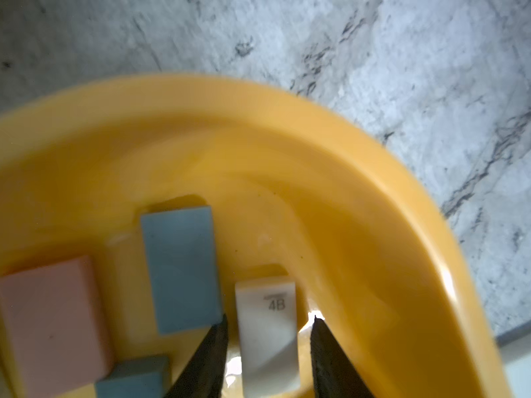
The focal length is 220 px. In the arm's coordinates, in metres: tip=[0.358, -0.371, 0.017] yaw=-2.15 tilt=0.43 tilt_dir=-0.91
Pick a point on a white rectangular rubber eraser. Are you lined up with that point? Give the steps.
White rectangular rubber eraser: pixel (267, 341)
Going straight down, the gripper lands at: (265, 329)
Offset right in the picture ≈ -0.001 m
Offset up in the picture ≈ 0.004 m
Picture right, in the arm's axes = (cos(yaw), sin(yaw)) = (cos(-2.15), sin(-2.15)) = (-0.547, -0.837)
Picture up, in the arm's axes = (-sin(yaw), cos(yaw)) = (0.837, -0.547)
Move = offset right · picture right + offset up · picture up = -0.001 · (-0.547, -0.837) + 0.004 · (0.837, -0.547) = (0.004, -0.001) m
New position = tip + move = (0.358, -0.371) + (0.004, -0.001) = (0.362, -0.372) m
Distance to move = √(0.004² + (-0.001)²) = 0.004 m
Lined up (within 0.02 m)? 0.004 < 0.02, so yes
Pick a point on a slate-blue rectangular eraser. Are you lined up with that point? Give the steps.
Slate-blue rectangular eraser: pixel (180, 269)
Going straight down, the gripper lands at: (265, 329)
Offset right in the picture ≈ -0.032 m
Offset up in the picture ≈ 0.029 m
Picture right, in the arm's axes = (cos(yaw), sin(yaw)) = (cos(-2.15), sin(-2.15)) = (-0.547, -0.837)
Picture up, in the arm's axes = (-sin(yaw), cos(yaw)) = (0.837, -0.547)
Move = offset right · picture right + offset up · picture up = -0.032 · (-0.547, -0.837) + 0.029 · (0.837, -0.547) = (0.042, 0.011) m
New position = tip + move = (0.358, -0.371) + (0.042, 0.011) = (0.400, -0.360) m
Distance to move = √(0.042² + 0.011²) = 0.043 m
Lined up (within 0.02 m)? 0.043 ≥ 0.02, so no
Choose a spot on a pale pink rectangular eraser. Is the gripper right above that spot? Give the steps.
Pale pink rectangular eraser: pixel (50, 327)
Going straight down, the gripper lands at: (265, 329)
Offset right in the picture ≈ -0.073 m
Offset up in the picture ≈ 0.013 m
Picture right, in the arm's axes = (cos(yaw), sin(yaw)) = (cos(-2.15), sin(-2.15)) = (-0.547, -0.837)
Picture up, in the arm's axes = (-sin(yaw), cos(yaw)) = (0.837, -0.547)
Move = offset right · picture right + offset up · picture up = -0.073 · (-0.547, -0.837) + 0.013 · (0.837, -0.547) = (0.051, 0.054) m
New position = tip + move = (0.358, -0.371) + (0.051, 0.054) = (0.409, -0.317) m
Distance to move = √(0.051² + 0.054²) = 0.074 m
Lined up (within 0.02 m)? 0.074 ≥ 0.02, so no
